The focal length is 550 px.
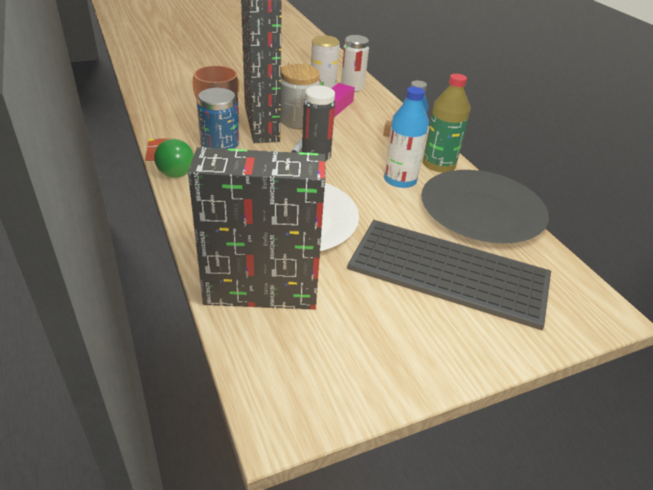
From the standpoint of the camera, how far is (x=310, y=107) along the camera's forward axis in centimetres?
103.3

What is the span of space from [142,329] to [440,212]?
1.348 m

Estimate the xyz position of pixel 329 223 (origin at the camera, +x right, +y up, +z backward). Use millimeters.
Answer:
(5, 37, -955)

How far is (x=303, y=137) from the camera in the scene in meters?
1.089

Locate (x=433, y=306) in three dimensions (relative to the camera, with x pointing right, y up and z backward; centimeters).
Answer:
(15.8, -9.2, -82.2)

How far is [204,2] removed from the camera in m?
1.860

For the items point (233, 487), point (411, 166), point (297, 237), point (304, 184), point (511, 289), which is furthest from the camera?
point (233, 487)

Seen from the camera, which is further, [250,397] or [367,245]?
[367,245]

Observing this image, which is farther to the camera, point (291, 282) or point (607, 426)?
point (607, 426)

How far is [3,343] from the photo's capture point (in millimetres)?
1880

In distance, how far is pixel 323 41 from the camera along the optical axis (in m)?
1.301

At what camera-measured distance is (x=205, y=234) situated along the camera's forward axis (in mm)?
711

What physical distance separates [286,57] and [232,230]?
37.91 inches

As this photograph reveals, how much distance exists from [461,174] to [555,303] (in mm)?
338

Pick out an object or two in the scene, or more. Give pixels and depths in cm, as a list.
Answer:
- bottle (406, 141): 99.9 cm
- plate (485, 206): 102.5 cm
- jar (355, 61): 132.5 cm

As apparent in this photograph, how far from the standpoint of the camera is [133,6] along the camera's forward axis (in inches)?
69.91

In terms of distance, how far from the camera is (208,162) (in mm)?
672

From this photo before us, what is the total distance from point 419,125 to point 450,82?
117mm
